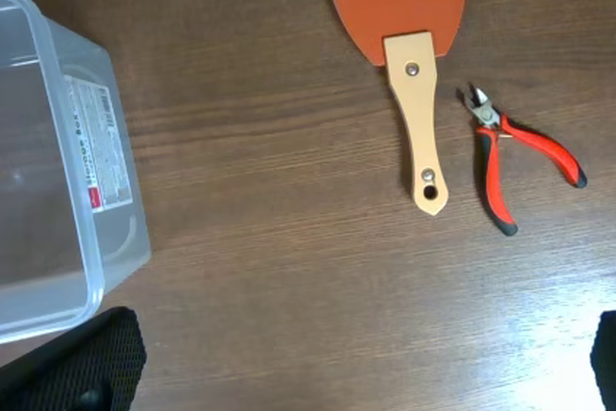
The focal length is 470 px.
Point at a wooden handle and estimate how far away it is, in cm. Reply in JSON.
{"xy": [411, 50], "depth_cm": 33.6}
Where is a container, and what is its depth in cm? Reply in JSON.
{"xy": [25, 241], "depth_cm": 35.0}
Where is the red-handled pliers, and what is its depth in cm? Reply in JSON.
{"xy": [498, 124], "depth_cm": 34.7}
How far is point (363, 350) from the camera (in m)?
0.359
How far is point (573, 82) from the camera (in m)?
0.356
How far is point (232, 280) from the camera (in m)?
0.355
